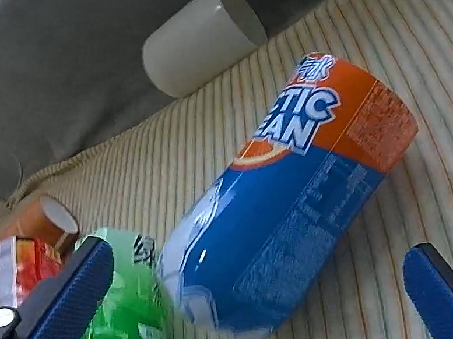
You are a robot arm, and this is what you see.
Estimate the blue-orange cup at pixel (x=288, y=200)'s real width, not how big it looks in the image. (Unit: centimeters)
about 5.5 centimetres
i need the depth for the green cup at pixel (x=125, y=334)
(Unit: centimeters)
about 16.2 centimetres
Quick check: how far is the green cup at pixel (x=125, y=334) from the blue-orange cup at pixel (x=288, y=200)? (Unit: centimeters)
about 11.7 centimetres
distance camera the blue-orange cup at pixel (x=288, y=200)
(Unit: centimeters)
about 13.3 centimetres
